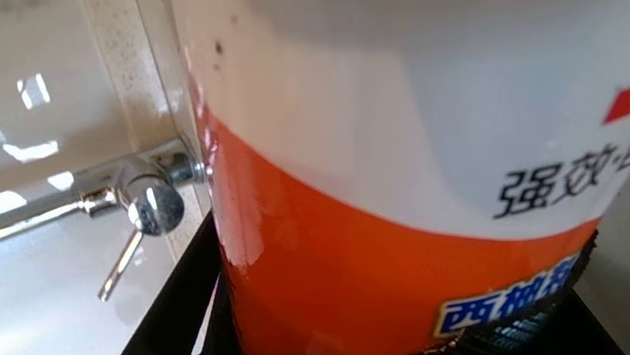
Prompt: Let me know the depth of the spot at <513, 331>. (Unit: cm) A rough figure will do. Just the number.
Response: 7

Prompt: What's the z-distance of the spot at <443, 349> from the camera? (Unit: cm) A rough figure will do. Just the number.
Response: 7

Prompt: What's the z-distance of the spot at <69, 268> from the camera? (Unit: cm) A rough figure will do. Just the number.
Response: 54

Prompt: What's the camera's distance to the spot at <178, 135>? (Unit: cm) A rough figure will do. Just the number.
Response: 51

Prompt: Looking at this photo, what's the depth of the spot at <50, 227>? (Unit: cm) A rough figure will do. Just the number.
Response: 51

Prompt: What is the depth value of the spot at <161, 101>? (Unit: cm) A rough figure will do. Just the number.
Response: 52

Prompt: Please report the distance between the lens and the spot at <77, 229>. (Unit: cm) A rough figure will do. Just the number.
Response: 53

